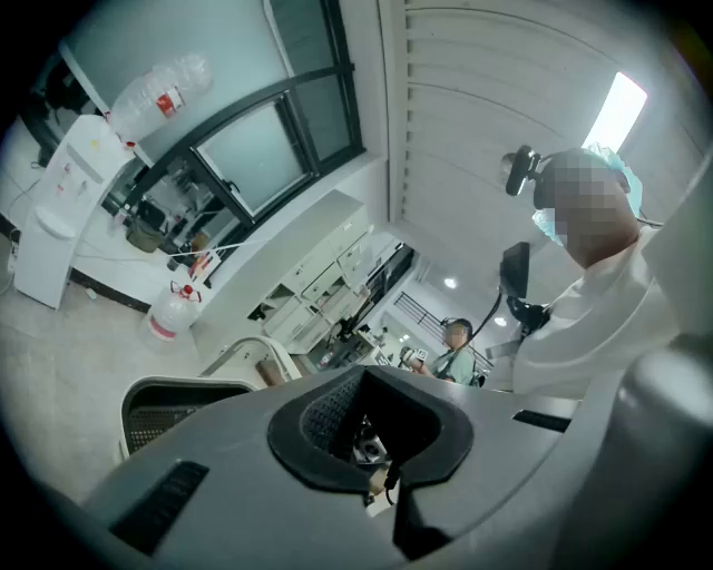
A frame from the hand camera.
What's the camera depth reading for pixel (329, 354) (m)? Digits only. 2.84
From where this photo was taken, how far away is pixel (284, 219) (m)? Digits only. 1.38
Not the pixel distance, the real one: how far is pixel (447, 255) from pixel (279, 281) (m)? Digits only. 2.41
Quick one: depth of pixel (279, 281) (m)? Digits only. 1.14
